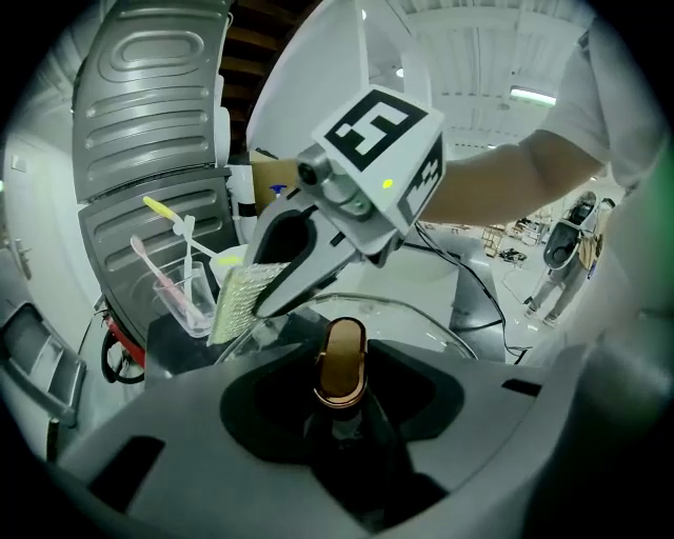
Quick check: how far is the surface at (x=409, y=339) from the surface at (x=219, y=277)? Round it.
31cm
I'm trying to tell which is farther from the camera, the surface at (x=391, y=337) or the surface at (x=239, y=288).
the surface at (x=391, y=337)
For the log: distance between the surface at (x=243, y=176) and the surface at (x=391, y=337)? Round it.
125cm
If I'm looking through this camera, how far away is the surface at (x=409, y=339)? Round it.
19cm
Given 200cm, is the surface at (x=243, y=176) nearer the camera than that?
yes
Does the surface at (x=219, y=277) lie beyond 40cm of the camera?
no
How far is the surface at (x=324, y=125) from me, looking through this camera? Round it.
9cm
